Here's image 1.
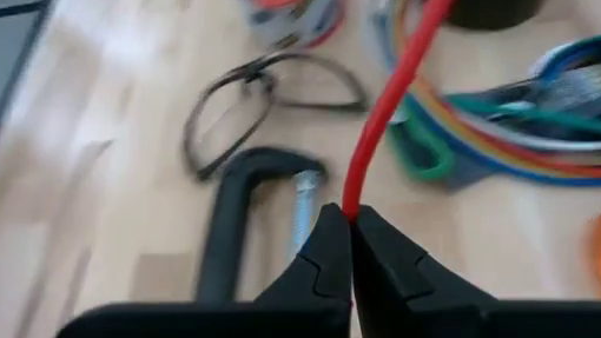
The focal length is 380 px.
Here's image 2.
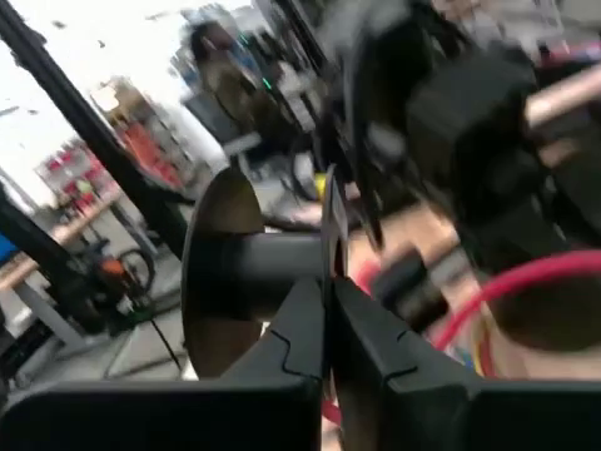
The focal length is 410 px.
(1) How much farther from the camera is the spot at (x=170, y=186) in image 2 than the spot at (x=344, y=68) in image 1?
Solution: 34.0 cm
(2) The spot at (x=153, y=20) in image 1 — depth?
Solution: Approximately 39.5 cm
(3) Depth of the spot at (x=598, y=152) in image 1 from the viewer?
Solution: Approximately 22.6 cm
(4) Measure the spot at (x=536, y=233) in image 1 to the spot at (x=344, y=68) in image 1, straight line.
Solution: Approximately 18.3 cm
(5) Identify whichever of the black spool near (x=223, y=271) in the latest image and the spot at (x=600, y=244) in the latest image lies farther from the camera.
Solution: The spot at (x=600, y=244) in the latest image
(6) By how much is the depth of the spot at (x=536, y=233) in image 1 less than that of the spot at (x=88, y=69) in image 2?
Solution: 424.8 cm
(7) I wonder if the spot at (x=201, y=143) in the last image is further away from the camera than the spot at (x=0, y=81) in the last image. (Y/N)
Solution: Y
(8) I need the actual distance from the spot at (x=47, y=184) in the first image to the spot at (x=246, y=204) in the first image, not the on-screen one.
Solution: Approximately 19.2 cm
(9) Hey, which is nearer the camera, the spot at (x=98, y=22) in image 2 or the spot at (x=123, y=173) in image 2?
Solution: The spot at (x=123, y=173) in image 2
